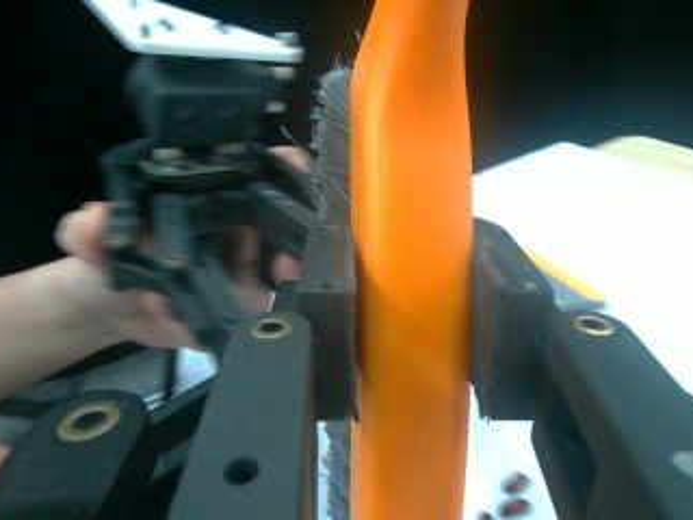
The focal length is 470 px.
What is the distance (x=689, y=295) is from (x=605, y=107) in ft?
3.962

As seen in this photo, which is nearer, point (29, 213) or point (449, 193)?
point (449, 193)

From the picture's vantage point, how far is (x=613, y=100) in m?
1.285

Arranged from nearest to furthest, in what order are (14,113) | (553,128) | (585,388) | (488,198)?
(585,388) → (488,198) → (14,113) → (553,128)

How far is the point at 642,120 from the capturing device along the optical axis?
126.1cm

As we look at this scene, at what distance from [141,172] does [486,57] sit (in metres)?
1.155

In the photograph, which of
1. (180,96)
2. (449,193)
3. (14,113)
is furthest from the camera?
(14,113)

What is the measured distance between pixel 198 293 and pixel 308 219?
0.199ft

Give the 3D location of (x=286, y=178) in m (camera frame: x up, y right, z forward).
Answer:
(0.038, -0.027, 0.222)

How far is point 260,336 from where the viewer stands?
0.232 feet

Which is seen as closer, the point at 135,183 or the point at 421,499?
the point at 421,499

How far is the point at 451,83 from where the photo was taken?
0.079 m

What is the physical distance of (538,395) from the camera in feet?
0.253

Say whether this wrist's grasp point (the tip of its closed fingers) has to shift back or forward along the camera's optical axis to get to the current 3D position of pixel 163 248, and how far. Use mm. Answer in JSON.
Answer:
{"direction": "forward", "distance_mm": 58}

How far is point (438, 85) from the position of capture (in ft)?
0.257

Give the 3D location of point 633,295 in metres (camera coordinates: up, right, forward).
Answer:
(-0.026, 0.207, 0.328)

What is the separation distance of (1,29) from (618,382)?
1.008 m

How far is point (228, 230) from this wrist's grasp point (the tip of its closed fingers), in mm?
137

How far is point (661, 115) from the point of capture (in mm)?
1226

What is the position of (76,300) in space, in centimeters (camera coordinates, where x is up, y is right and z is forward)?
(-2.5, -16.9, 30.3)

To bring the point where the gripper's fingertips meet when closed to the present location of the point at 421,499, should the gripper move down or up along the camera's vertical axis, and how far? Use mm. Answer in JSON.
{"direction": "down", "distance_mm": 39}

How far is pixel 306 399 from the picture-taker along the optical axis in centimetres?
5.8

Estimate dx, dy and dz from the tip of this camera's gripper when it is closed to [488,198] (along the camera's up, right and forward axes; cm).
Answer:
(7.2, 13.8, 38.5)

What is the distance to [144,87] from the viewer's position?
0.199 metres

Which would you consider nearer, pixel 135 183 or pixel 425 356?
pixel 425 356

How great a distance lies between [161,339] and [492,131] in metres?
1.173
